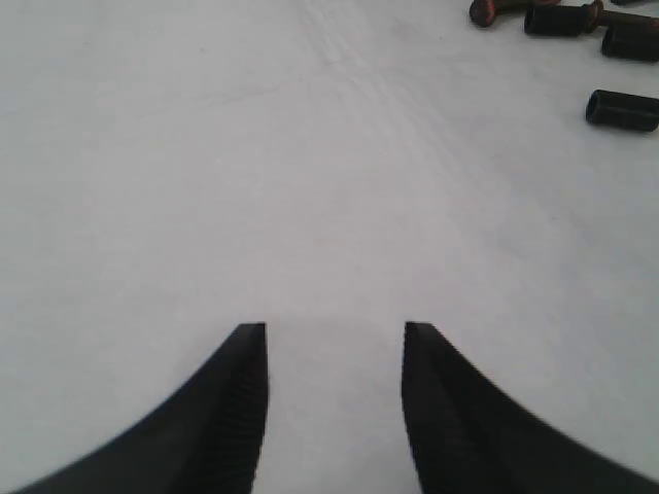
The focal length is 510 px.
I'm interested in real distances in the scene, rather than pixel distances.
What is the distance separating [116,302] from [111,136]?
0.094m

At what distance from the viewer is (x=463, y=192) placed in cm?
25.6

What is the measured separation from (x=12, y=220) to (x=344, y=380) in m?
0.166

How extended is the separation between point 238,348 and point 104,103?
223 mm

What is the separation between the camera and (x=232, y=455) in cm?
8.5

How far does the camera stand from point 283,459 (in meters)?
0.191

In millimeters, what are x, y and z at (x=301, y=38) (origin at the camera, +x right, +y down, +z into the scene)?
(-18, -115, 314)

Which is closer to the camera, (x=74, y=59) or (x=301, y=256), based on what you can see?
(x=301, y=256)

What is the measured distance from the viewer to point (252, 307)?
21.8 centimetres

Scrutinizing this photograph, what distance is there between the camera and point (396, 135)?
0.273 meters

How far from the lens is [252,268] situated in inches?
8.94

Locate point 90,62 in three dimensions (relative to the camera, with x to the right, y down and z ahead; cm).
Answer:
(-13.7, -9.3, 29.3)

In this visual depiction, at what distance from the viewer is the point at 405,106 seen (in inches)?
11.25

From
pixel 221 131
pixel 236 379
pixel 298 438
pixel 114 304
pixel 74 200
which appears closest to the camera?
pixel 236 379

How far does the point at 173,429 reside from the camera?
0.243 ft

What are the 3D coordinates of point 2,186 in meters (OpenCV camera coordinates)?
(-0.155, -0.018, 0.242)

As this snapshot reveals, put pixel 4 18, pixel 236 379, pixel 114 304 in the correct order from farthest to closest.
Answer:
1. pixel 4 18
2. pixel 114 304
3. pixel 236 379

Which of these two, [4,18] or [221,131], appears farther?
[4,18]

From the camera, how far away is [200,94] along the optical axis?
0.283 m

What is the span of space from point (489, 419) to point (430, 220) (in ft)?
0.569

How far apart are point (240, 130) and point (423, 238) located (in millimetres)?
112

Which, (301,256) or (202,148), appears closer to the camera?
(301,256)

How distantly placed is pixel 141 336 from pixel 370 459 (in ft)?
0.338
